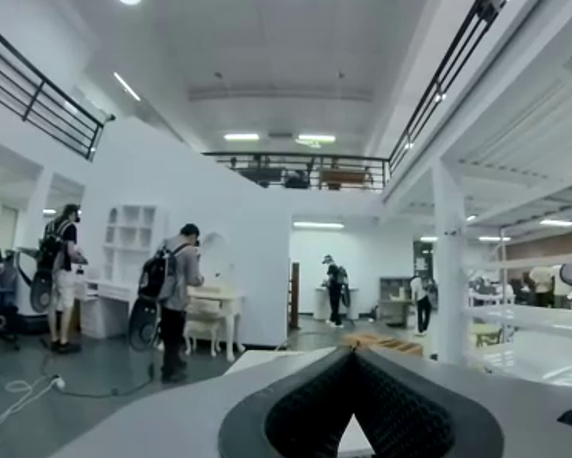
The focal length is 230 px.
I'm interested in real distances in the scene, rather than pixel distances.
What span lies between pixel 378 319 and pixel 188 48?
8.15 metres

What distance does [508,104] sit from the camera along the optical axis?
3.908ft

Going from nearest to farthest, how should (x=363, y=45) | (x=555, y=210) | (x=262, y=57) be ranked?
(x=555, y=210) < (x=363, y=45) < (x=262, y=57)

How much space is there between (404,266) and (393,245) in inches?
23.25

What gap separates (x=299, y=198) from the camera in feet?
16.78

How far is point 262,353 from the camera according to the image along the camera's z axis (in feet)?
3.24

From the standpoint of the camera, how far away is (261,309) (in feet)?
10.20

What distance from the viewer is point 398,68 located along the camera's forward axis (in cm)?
409.3

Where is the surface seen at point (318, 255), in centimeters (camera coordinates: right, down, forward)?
(78.2, 64.8, 569.3)

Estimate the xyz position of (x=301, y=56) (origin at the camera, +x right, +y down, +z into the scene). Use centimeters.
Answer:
(18.3, -430.2, 512.4)

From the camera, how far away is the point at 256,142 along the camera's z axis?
857.7cm

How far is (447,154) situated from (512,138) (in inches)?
37.24

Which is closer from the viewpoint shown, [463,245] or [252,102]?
[463,245]

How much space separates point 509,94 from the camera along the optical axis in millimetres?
1100

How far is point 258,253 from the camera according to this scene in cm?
329.3

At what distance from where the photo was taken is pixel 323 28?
422.8 centimetres

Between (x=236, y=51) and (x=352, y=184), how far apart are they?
4450 mm

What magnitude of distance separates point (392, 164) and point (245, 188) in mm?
3469

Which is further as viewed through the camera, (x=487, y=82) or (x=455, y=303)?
(x=455, y=303)

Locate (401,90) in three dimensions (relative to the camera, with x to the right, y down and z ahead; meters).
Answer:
(2.318, -3.031, 4.137)

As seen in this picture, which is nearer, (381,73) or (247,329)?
(247,329)

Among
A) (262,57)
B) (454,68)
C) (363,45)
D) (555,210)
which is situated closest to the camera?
(555,210)

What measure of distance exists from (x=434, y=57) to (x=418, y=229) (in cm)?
405.1
